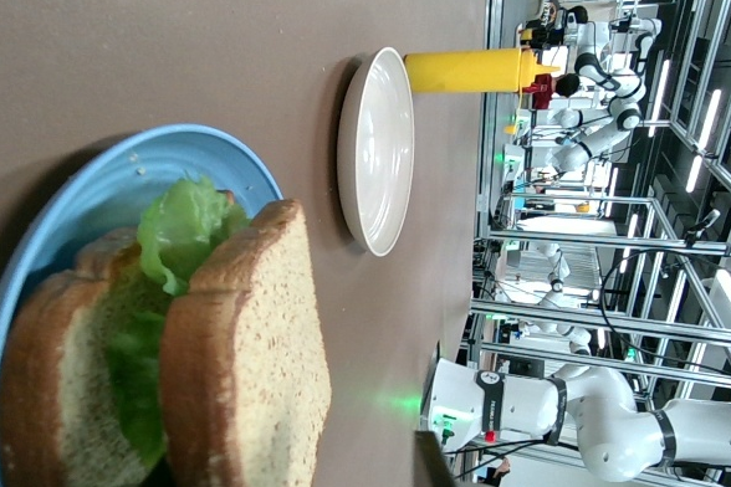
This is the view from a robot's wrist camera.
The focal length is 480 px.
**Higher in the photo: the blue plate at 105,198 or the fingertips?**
the blue plate at 105,198

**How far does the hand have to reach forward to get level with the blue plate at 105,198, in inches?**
1.1

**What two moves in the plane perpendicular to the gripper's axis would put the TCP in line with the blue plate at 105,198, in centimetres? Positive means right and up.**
(-8.0, 8.7)

